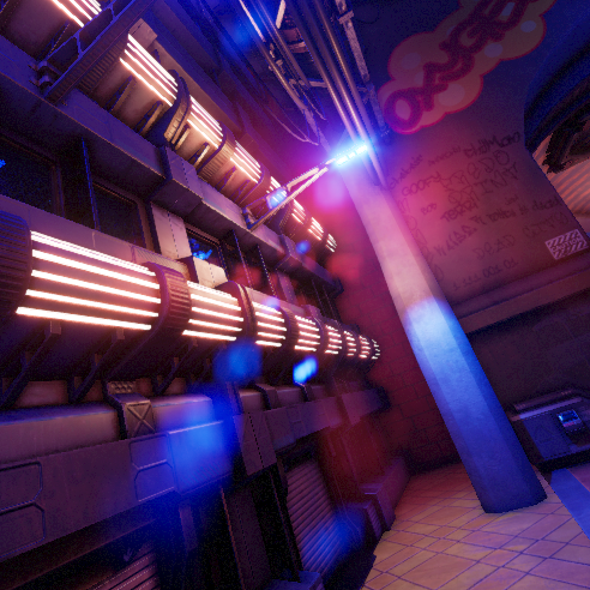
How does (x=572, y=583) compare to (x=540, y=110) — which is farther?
(x=540, y=110)

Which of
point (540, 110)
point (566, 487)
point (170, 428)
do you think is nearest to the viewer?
point (170, 428)

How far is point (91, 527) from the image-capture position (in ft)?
11.4

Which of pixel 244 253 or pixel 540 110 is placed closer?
pixel 244 253

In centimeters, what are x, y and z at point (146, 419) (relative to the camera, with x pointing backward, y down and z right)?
(-426, 134, -162)

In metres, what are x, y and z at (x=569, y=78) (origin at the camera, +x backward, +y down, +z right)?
(-14.27, -8.26, 10.39)

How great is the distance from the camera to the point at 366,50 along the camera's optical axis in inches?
590

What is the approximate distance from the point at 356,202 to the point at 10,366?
35.4 ft

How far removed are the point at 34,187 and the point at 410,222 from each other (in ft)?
36.7

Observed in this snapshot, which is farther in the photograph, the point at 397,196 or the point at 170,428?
the point at 397,196

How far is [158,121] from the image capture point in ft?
23.3

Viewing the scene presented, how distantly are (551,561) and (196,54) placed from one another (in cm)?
1512

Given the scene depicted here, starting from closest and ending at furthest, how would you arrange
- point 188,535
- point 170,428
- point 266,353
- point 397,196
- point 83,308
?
1. point 83,308
2. point 188,535
3. point 170,428
4. point 266,353
5. point 397,196

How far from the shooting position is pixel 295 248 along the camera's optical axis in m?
11.6

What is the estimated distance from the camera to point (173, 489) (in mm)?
3964

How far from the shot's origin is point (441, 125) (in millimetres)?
13271

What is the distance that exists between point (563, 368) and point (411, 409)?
5.13 meters

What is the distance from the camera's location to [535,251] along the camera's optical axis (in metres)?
11.5

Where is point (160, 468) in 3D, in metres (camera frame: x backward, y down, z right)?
(-3.92, 1.71, -1.35)

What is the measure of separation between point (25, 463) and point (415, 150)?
13924mm

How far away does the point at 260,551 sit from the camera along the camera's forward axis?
5471 millimetres

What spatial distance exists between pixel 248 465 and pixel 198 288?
7.74ft

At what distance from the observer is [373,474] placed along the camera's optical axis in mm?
11250
